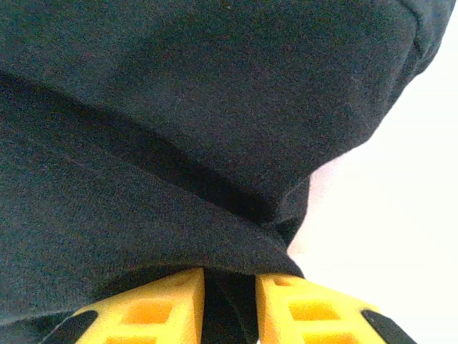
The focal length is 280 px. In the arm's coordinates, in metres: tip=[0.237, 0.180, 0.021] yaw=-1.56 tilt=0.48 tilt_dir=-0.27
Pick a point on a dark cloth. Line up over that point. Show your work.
Dark cloth: at (188, 159)
Where the gripper would land: (231, 281)
Error right in the picture ≈ -0.014 m
Error up in the picture ≈ 0.039 m
Picture right, in the arm's axes = (cos(yaw), sin(yaw)) = (cos(-1.56), sin(-1.56)) = (0.011, -1.000)
Picture up, in the arm's axes = (-sin(yaw), cos(yaw)) = (1.000, 0.011)
Move = error right × picture right + error up × picture up = -0.014 × (0.011, -1.000) + 0.039 × (1.000, 0.011) = (0.039, 0.014) m
Goal = tip + move = (0.237, 0.180) + (0.039, 0.014) = (0.276, 0.194) m
Distance to move = √(0.039² + 0.014²) = 0.041 m
Lined up already (within 0.02 m)? 0.041 ≥ 0.02, so no
